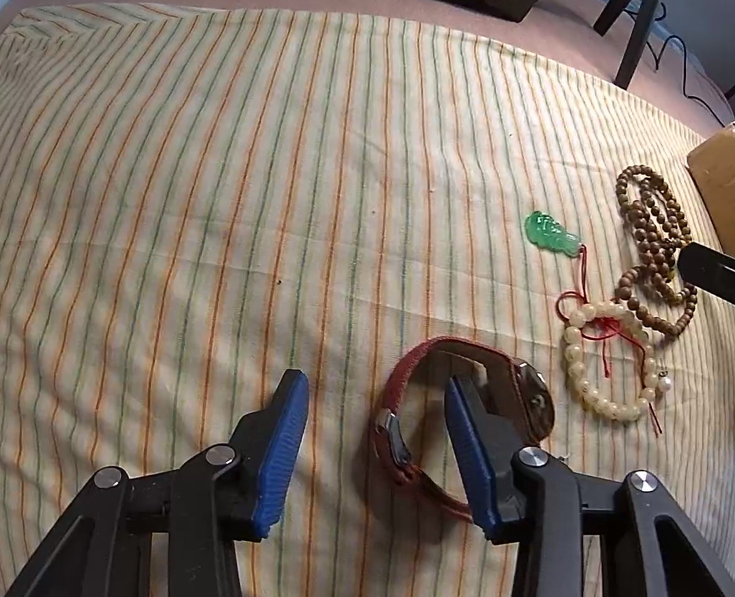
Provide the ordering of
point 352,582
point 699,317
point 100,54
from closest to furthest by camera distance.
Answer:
point 352,582 < point 100,54 < point 699,317

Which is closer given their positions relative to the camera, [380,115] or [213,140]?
[213,140]

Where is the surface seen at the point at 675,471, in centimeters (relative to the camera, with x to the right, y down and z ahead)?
(16.7, 9.7, 14.6)

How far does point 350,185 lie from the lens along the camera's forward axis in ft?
0.489

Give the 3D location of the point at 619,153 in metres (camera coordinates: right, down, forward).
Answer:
(0.168, -0.096, 0.206)

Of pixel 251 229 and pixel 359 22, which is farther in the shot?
pixel 359 22

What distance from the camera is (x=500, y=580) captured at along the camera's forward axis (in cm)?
11.5

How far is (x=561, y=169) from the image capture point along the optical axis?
18.4cm

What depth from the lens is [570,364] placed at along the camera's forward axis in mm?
147

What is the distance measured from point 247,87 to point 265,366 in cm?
12.4

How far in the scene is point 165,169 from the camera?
13.2 centimetres

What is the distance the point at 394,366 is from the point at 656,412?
5.71 inches

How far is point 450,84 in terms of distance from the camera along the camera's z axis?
0.183 metres

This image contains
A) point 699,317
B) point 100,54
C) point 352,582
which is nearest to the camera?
point 352,582

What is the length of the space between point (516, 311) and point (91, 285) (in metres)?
0.164

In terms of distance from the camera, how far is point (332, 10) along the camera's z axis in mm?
188

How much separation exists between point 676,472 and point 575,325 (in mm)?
116

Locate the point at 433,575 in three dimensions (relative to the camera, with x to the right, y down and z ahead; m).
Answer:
(0.023, 0.101, 0.113)

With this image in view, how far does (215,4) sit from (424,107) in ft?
0.479

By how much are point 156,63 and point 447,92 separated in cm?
15.2

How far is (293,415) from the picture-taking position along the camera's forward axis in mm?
97

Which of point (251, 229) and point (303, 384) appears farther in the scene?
point (251, 229)

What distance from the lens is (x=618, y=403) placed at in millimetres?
146
